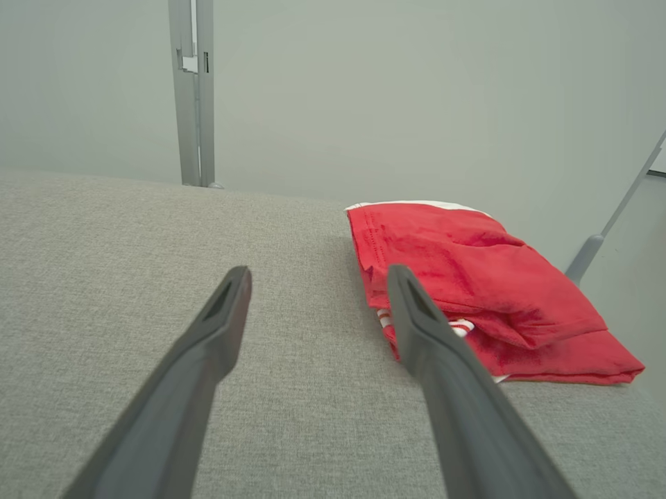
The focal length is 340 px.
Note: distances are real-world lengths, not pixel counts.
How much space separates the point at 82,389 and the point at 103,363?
0.061 ft

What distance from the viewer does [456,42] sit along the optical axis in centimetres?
62.5

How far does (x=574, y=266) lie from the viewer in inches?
36.17

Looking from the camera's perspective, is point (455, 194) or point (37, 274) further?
point (455, 194)

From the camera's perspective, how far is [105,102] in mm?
631

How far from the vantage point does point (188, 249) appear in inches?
12.06

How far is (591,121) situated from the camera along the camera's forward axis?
28.03 inches

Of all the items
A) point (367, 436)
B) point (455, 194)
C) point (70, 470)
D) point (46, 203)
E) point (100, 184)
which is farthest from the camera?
point (455, 194)

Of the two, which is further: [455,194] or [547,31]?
[455,194]

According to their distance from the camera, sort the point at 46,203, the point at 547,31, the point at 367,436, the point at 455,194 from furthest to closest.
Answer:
the point at 455,194 > the point at 547,31 > the point at 46,203 > the point at 367,436

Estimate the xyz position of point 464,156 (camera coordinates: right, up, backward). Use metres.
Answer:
(0.278, 0.197, -0.744)

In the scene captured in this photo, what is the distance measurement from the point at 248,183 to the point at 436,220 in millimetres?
547

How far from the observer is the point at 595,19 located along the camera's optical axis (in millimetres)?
612

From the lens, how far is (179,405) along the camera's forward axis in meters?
0.07

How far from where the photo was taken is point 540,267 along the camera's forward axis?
262 millimetres

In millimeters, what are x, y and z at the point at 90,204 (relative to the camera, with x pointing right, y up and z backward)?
(-261, 49, -348)

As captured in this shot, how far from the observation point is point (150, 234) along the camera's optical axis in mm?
315

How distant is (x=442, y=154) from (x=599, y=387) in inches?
22.19

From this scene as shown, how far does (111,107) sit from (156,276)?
1.840ft

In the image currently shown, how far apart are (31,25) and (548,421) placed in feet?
2.98

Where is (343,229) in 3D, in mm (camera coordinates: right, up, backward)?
(12, 24, -399)

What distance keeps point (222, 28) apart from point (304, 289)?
1.816ft

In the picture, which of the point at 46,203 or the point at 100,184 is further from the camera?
the point at 100,184
